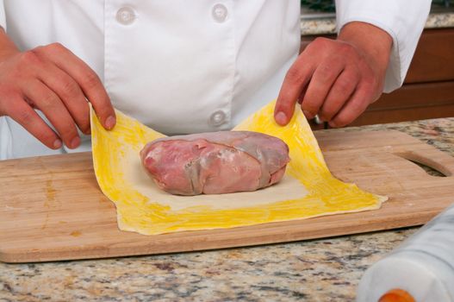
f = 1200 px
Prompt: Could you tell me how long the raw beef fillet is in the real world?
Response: Roughly 15 cm at its longest.

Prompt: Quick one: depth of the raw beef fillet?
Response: Depth: 120 cm.

